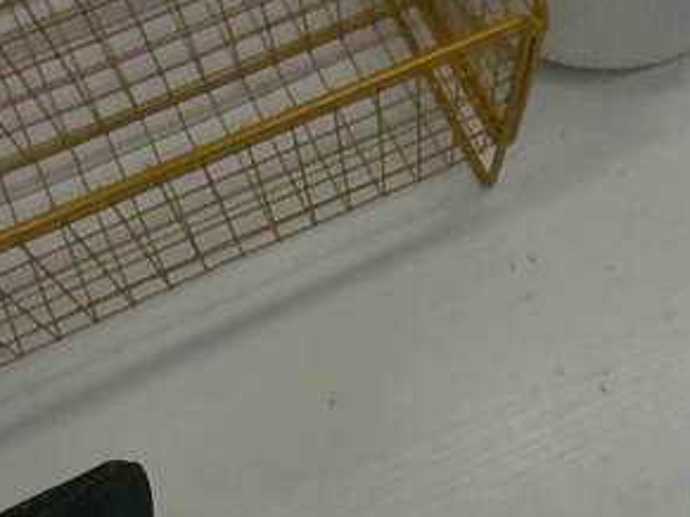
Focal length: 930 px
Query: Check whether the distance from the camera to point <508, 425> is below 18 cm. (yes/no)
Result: No
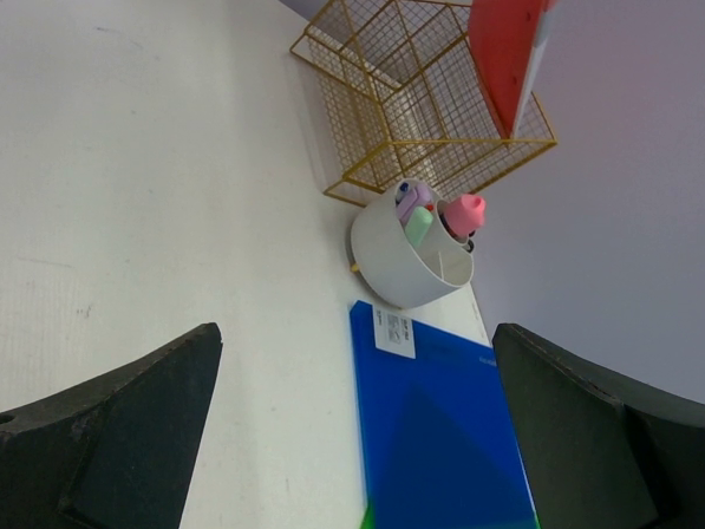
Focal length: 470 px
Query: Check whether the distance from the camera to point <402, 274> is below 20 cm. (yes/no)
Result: No
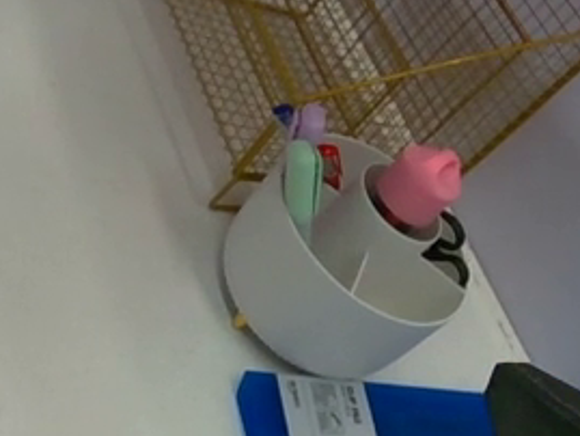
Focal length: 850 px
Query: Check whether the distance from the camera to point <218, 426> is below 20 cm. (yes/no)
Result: No
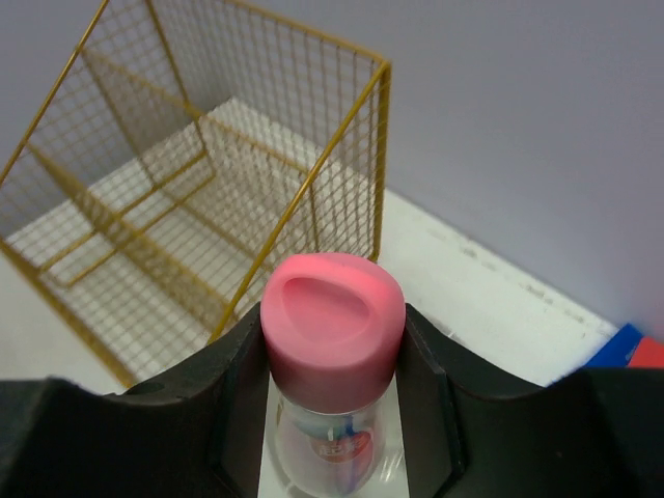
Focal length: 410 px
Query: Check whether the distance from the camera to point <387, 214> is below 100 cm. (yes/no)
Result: Yes
